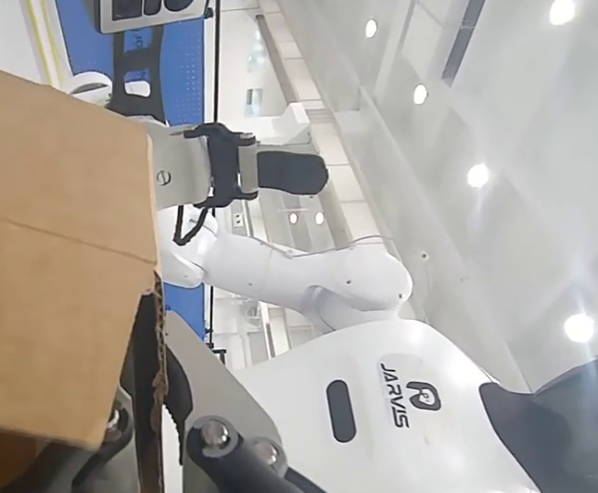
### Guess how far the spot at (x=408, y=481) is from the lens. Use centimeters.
Roughly 41.8 cm.

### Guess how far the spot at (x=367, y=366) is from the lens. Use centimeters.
Roughly 49.2 cm.

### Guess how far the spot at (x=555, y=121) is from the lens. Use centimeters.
Roughly 484.3 cm.

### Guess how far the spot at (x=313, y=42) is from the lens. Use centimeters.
Roughly 736.5 cm.

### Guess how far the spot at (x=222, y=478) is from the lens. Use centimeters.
Roughly 7.6 cm.

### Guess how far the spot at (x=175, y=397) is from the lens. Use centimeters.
Roughly 9.7 cm.

